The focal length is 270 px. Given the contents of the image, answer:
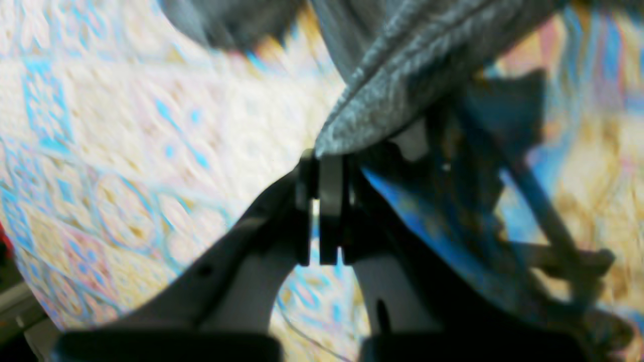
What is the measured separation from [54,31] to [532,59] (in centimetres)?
33.4

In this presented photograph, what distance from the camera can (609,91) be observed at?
10.1 cm

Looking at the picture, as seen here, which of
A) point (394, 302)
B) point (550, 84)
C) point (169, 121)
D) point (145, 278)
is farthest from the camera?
point (145, 278)

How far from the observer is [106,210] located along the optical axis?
28.0 centimetres

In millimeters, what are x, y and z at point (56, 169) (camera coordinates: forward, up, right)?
(295, 16, -297)

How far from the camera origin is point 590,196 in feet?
0.377

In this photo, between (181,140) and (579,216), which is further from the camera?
(181,140)

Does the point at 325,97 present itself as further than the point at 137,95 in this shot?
No

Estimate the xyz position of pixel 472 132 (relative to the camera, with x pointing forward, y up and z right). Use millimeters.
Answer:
(126, 24, 67)

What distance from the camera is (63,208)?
32.2 cm

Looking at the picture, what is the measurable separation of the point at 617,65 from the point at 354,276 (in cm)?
16.0

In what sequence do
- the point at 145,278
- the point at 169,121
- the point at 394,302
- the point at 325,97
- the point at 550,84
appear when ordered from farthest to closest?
1. the point at 145,278
2. the point at 169,121
3. the point at 325,97
4. the point at 550,84
5. the point at 394,302

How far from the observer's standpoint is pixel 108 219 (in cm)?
28.5

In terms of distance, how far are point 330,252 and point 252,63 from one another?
124 mm

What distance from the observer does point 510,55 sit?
0.111 meters

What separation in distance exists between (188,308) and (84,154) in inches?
11.76

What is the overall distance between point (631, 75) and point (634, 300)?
0.101 m

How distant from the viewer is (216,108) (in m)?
0.182

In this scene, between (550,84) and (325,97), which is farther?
(325,97)

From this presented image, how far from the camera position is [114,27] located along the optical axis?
192mm

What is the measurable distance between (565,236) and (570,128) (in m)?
0.049

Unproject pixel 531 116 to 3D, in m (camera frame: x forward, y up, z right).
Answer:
(0.114, 0.028, 0.086)

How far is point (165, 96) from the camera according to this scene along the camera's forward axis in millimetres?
197
